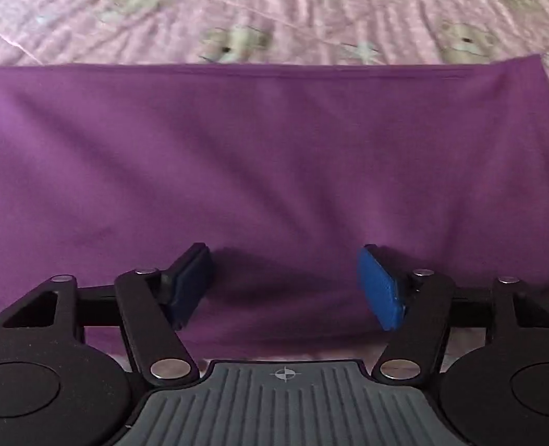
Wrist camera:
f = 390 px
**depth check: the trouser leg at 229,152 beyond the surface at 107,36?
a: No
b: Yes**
a

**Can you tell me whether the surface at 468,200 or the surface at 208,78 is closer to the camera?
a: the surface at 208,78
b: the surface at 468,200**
b

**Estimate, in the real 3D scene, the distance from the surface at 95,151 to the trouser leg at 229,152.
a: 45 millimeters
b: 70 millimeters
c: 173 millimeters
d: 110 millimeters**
b

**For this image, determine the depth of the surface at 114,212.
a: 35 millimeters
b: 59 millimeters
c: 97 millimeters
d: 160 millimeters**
d

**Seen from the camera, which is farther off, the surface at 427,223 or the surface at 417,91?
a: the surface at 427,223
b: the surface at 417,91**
b

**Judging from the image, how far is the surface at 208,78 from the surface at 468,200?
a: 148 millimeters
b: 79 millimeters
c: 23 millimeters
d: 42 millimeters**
a

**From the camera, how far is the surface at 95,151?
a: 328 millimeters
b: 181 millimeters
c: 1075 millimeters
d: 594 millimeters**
b

